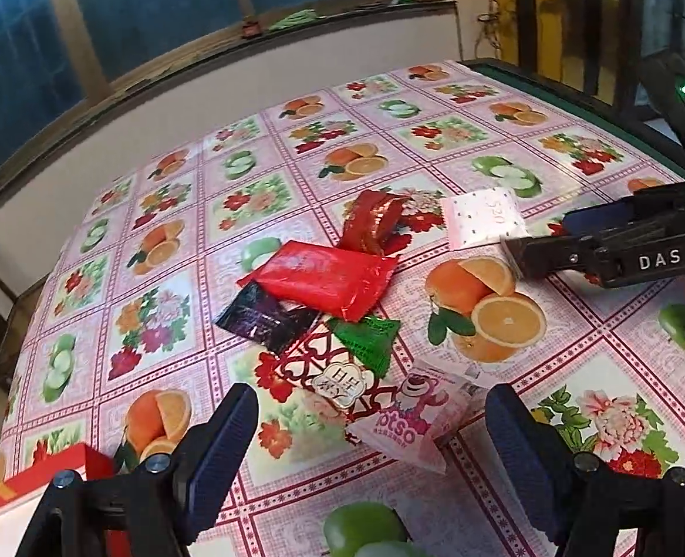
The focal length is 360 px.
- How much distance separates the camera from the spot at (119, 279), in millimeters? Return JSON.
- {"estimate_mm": 360}
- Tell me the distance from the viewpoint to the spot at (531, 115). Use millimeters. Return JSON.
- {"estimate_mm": 416}
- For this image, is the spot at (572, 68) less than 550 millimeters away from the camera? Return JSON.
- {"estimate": false}
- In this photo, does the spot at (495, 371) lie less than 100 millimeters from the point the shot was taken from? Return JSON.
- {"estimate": false}
